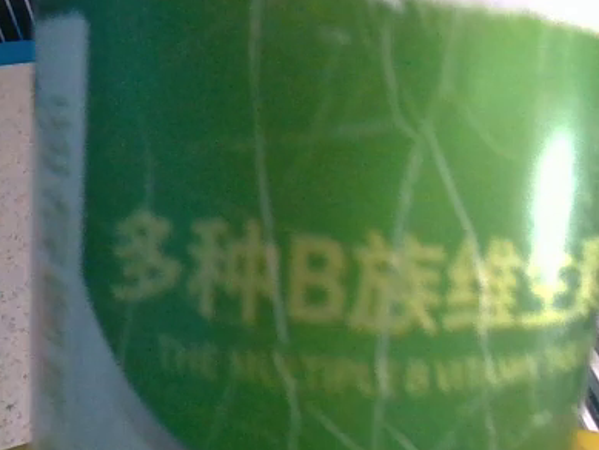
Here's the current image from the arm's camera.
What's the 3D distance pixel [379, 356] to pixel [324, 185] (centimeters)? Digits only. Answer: 1.0
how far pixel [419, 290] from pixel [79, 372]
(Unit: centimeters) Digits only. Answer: 2.2
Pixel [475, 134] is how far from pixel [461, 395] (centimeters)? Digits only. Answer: 1.5
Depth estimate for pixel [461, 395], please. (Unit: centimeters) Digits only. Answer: 3.4
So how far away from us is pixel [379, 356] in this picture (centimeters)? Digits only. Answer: 3.3
